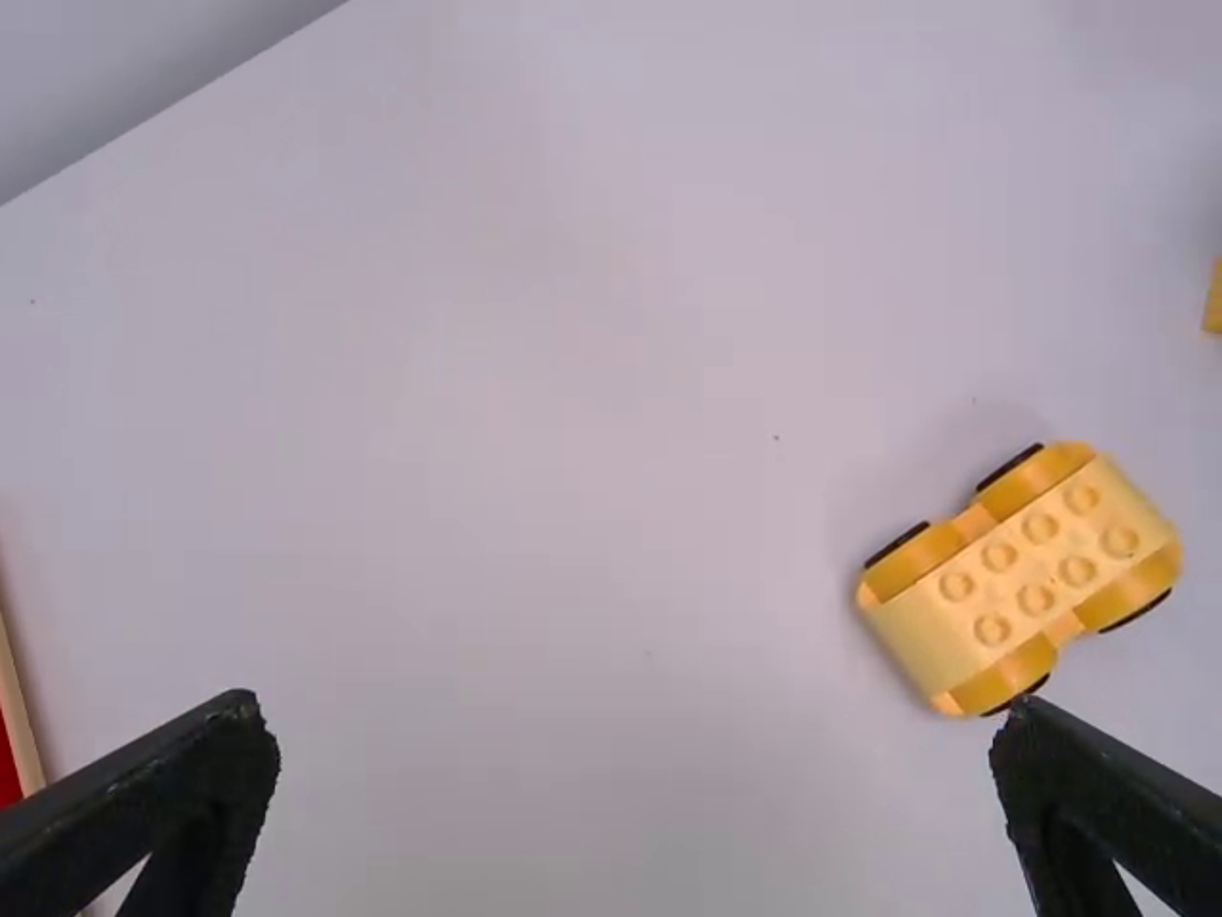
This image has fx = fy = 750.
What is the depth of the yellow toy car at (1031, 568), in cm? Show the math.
Physical size ≈ 9.0 cm
Opposite edges: (899, 660), (1140, 493)
Apparent size = √((1140 − 899)² + (660 − 493)²) = 293 px
Depth = focal length × physical size / apparent size = 750 × 9.0 / 293 = 23.0 cm
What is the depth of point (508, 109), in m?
0.35
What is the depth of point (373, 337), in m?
0.32
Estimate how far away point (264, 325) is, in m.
0.33
